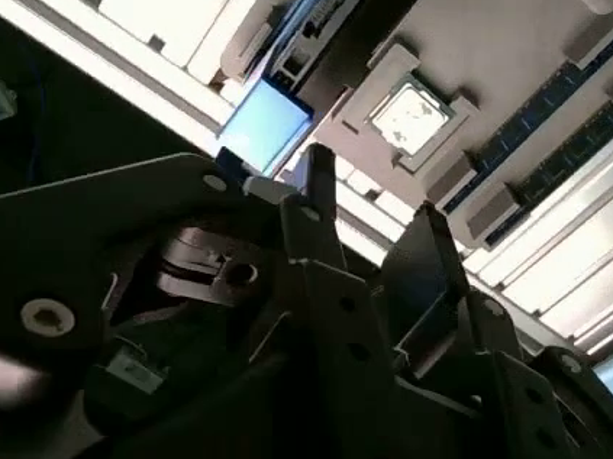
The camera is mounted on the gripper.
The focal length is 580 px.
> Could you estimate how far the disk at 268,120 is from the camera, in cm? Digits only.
18.3
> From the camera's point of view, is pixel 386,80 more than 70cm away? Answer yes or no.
no
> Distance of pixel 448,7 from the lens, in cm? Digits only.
30.7
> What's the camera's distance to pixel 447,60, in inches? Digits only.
12.6
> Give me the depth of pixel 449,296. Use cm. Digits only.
12.2
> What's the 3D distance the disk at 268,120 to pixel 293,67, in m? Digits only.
0.018
